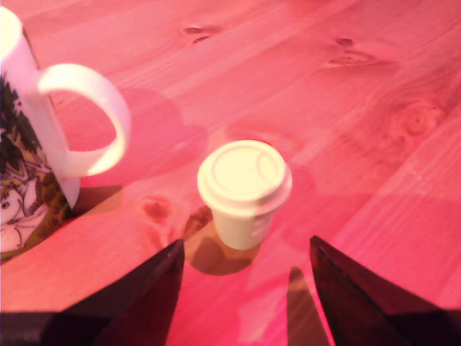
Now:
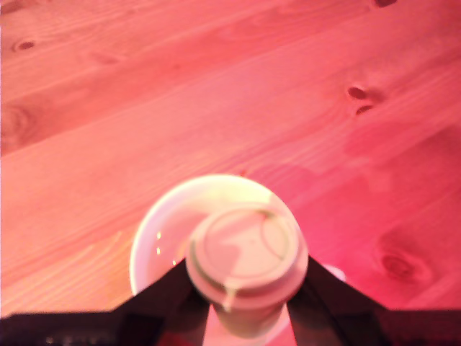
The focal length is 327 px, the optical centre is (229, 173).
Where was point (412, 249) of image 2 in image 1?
[264, 130]
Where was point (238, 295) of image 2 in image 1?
moved
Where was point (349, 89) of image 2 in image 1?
[185, 29]
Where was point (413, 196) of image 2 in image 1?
[260, 89]
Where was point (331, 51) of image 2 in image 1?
[166, 9]
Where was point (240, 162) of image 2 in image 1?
[60, 94]
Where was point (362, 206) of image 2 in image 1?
[204, 106]
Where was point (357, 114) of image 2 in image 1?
[194, 43]
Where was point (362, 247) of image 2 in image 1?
[206, 138]
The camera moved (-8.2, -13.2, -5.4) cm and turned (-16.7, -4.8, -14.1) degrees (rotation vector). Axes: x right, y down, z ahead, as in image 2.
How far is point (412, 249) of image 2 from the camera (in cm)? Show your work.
Match in image 1: (264, 130)
Lens distortion: small
Without the rotation = (264, 130) rotated by (16.7, 4.8, 14.1) degrees = (319, 41)
Parallax in y = 41 - 249 = -208 px
Pixels from centre = 41 - 173 = -132 px
Depth = (focal length * move down - pixels from centre * move ahead) / parallax = (327 * (-13.2) - (-132) * (-5.4)) / (-208) = (-4316.4 - 712.8) / (-208) = -5029.2 / (-208) = 24.2 cm
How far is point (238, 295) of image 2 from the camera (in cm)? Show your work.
Match in image 1: it moved, so can't triangulate
Estimated depth ~ 8.6 cm
